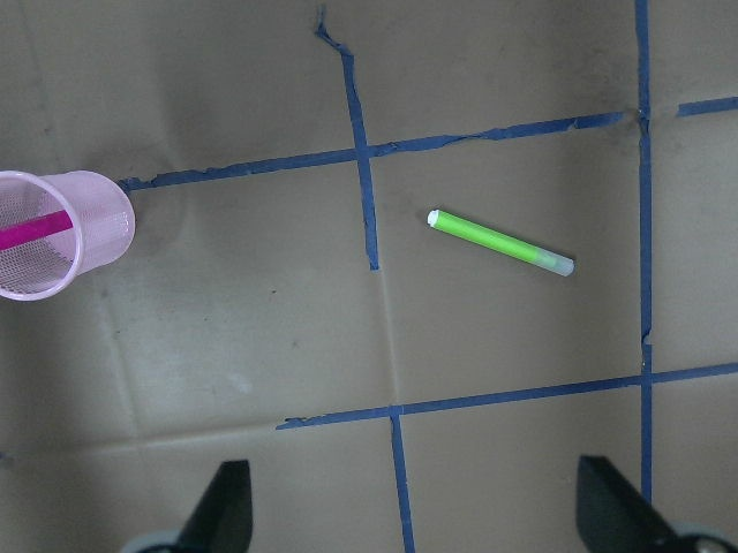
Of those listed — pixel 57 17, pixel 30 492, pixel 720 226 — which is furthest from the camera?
pixel 30 492

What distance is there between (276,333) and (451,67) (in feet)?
0.899

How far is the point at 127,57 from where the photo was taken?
42.9 cm

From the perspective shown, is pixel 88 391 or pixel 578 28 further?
pixel 88 391

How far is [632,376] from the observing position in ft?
1.633

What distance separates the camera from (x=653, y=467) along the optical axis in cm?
52.0

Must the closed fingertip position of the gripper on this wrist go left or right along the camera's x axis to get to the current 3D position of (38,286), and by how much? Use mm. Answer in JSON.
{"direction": "left", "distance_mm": 258}

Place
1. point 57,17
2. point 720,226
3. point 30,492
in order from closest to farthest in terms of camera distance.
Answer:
point 57,17 < point 720,226 < point 30,492

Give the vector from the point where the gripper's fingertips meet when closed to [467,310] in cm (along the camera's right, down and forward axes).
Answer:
(7.2, -2.6, 32.1)

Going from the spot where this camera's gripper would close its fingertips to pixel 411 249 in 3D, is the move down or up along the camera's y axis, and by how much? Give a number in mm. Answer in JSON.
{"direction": "up", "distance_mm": 81}

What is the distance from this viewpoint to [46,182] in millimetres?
360

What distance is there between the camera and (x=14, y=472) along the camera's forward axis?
0.512m

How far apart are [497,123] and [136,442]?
0.441m

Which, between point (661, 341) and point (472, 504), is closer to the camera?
point (661, 341)

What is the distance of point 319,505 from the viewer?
52.5cm

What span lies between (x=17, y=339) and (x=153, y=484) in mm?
185

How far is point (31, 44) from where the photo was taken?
0.426 meters

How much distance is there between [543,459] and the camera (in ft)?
1.694

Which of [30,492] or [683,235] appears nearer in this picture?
[683,235]

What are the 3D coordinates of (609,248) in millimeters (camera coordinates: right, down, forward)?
(206, -22, 470)

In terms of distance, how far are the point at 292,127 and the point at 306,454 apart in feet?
0.995

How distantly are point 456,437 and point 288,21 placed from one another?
15.59 inches

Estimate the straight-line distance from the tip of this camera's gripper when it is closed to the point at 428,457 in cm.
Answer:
37.6

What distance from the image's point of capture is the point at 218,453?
510 millimetres

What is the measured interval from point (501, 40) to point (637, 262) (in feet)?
0.738

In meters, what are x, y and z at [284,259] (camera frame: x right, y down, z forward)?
(-0.080, -0.012, 0.468)

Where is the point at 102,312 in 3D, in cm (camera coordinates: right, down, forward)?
(-24.5, 3.6, 47.7)
